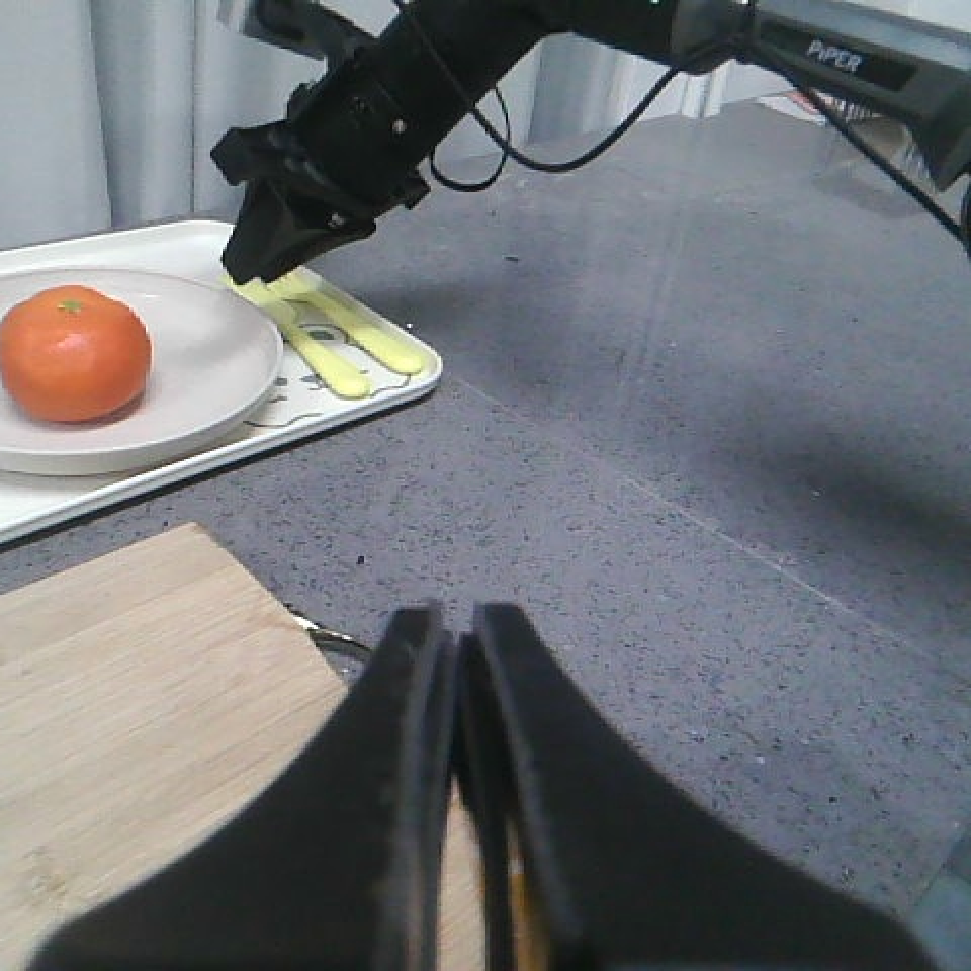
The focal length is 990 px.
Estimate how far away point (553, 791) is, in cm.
7.7
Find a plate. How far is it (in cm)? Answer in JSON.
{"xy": [217, 348], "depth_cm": 58.2}
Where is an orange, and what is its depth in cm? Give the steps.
Pixel: (73, 348)
Endpoints: (60, 288), (86, 419)
Apparent size = √((86 - 60)² + (419 - 288)²) = 134 px
True size ≈ 6.5 cm
Depth = focal length · true size / apparent size = 990 · 6.5 / 134 = 48.0 cm
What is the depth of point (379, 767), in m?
0.081
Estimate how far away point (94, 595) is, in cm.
38.5
